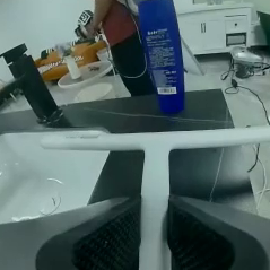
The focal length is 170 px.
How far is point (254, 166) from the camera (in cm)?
98.6
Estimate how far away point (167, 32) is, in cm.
21.7
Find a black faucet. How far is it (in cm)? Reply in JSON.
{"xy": [32, 84], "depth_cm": 32.7}
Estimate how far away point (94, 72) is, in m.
1.717
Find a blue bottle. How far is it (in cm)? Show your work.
Location: (159, 52)
Endpoints: (147, 58), (182, 52)
Apparent size = sqrt((182 - 147)**2 + (58 - 52)**2) = 36 px
True size ~ 5.2 cm
Depth = focal length * true size / apparent size = 170 * 5.2 / 36 = 24.6 cm
